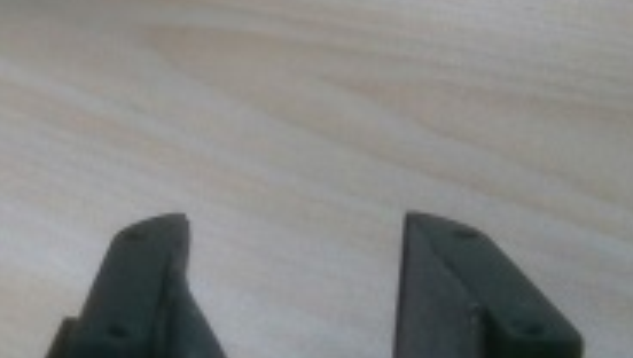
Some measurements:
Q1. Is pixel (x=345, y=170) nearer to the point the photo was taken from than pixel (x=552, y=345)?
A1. No

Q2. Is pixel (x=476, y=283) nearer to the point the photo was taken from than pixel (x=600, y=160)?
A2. Yes

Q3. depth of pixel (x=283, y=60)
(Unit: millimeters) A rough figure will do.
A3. 167

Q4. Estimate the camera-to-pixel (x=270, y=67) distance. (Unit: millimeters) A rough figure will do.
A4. 166

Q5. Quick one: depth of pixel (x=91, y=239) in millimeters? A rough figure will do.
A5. 147

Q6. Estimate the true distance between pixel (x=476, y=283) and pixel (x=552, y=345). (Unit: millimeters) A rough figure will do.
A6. 12

